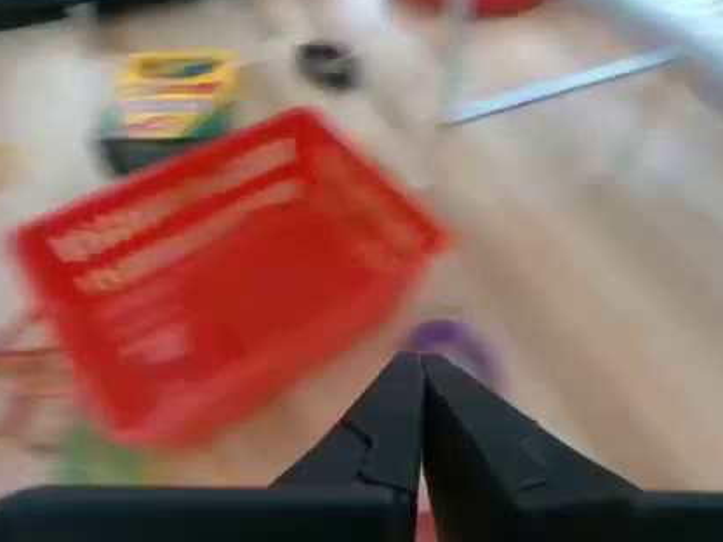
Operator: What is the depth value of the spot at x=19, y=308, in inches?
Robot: 11.4
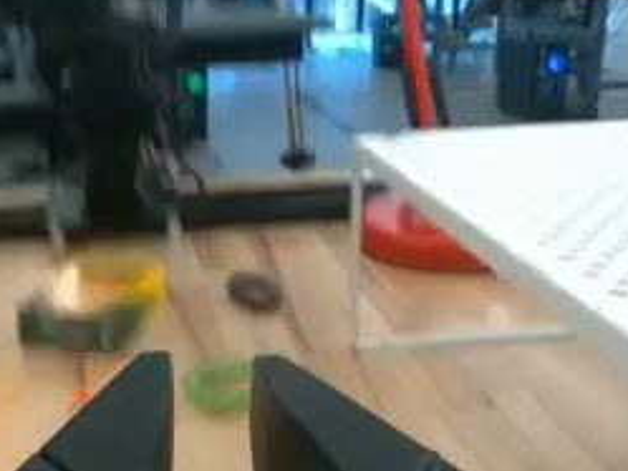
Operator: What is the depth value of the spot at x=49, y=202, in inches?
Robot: 30.0
